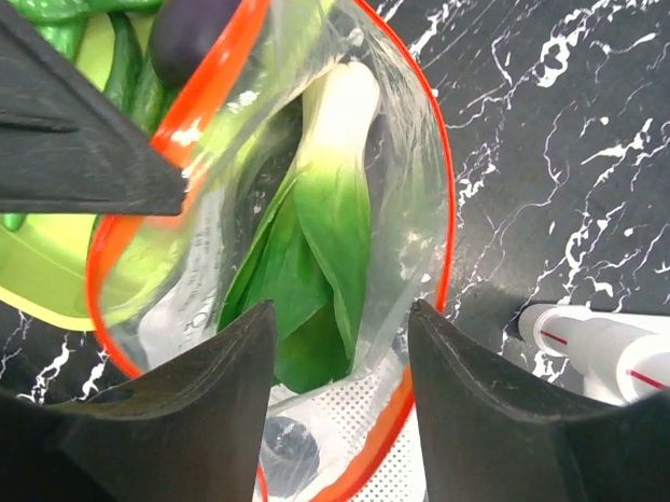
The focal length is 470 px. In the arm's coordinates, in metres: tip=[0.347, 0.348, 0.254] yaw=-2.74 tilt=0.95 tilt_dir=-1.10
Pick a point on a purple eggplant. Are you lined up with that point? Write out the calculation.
Purple eggplant: pixel (195, 14)
Where the gripper would land if lowered straight down: (359, 291)
Gap right in the picture ≈ -0.110 m
Gap up in the picture ≈ 0.194 m
Picture right, in the arm's axes = (cos(yaw), sin(yaw)) = (cos(-2.74), sin(-2.74)) = (-0.920, -0.391)
Picture up, in the arm's axes = (-sin(yaw), cos(yaw)) = (0.391, -0.920)
Move = gap right · picture right + gap up · picture up = -0.110 · (-0.920, -0.391) + 0.194 · (0.391, -0.920) = (0.177, -0.135) m
Target = tip + move = (0.347, 0.348) + (0.177, -0.135) = (0.524, 0.213) m
Length of the move = √(0.177² + (-0.135)²) = 0.223 m
Lined up (within 0.02 m)? 0.223 ≥ 0.02, so no
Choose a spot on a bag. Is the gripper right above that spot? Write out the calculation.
Bag: pixel (163, 264)
Where the gripper would land if lowered straight down: (359, 291)
Gap right in the picture ≈ -0.057 m
Gap up in the picture ≈ 0.013 m
Picture right, in the arm's axes = (cos(yaw), sin(yaw)) = (cos(-2.74), sin(-2.74)) = (-0.920, -0.391)
Picture up, in the arm's axes = (-sin(yaw), cos(yaw)) = (0.391, -0.920)
Move = gap right · picture right + gap up · picture up = -0.057 · (-0.920, -0.391) + 0.013 · (0.391, -0.920) = (0.058, 0.010) m
Target = tip + move = (0.347, 0.348) + (0.058, 0.010) = (0.405, 0.358) m
Length of the move = √(0.058² + 0.010²) = 0.059 m
Lined up (within 0.02 m)? 0.059 ≥ 0.02, so no
